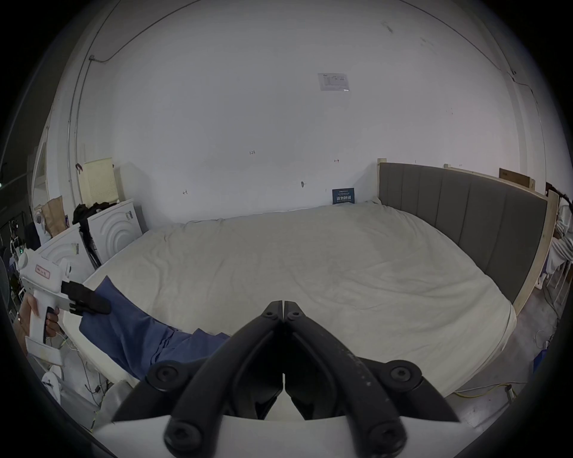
Input: Could you estimate how far the spot at 234,299 is from the camera?
Output: Roughly 44.5 cm.
Input: I'm trying to tell which is farther from the camera, the spot at 203,154 or the spot at 265,289.
Output: My answer is the spot at 203,154.
Input: closer to camera: the spot at 206,114 or the spot at 199,206?
Output: The nearer one is the spot at 206,114.
